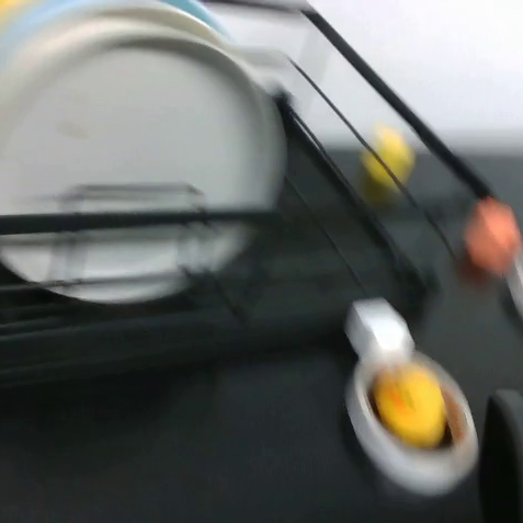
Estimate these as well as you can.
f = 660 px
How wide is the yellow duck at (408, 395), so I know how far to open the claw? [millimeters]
52 mm
